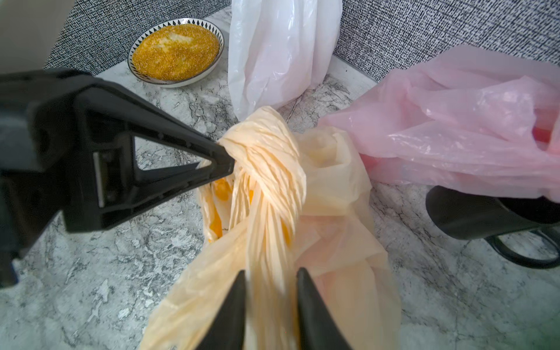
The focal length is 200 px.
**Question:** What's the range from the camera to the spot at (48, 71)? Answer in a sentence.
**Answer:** I'd say 9.2 centimetres.

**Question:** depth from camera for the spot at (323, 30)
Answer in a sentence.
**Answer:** The camera is 30.5 centimetres from the spot at (323, 30).

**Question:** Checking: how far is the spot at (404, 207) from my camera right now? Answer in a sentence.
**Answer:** The camera is 31.3 centimetres from the spot at (404, 207).

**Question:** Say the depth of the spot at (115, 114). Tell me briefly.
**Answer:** 9.6 centimetres or so.

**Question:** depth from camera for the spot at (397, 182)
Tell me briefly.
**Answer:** 28.2 centimetres, roughly.

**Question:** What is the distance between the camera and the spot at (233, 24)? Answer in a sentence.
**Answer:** The spot at (233, 24) sits about 28.1 centimetres away.

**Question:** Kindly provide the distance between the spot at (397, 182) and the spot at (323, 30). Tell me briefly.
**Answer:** 24.2 centimetres

